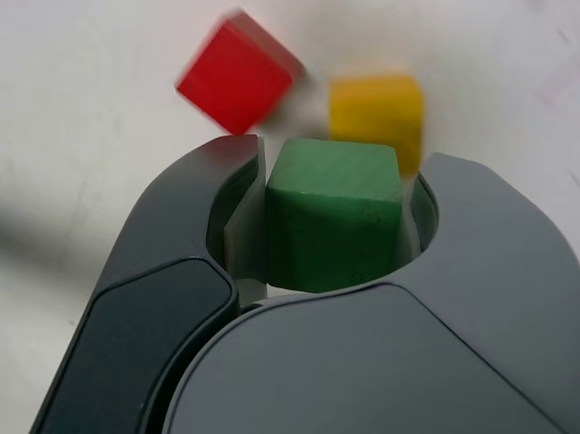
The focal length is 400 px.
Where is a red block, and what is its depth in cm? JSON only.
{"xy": [242, 71], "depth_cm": 16.4}
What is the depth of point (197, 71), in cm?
16.8
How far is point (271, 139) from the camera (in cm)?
22.0
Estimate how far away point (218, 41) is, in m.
0.160
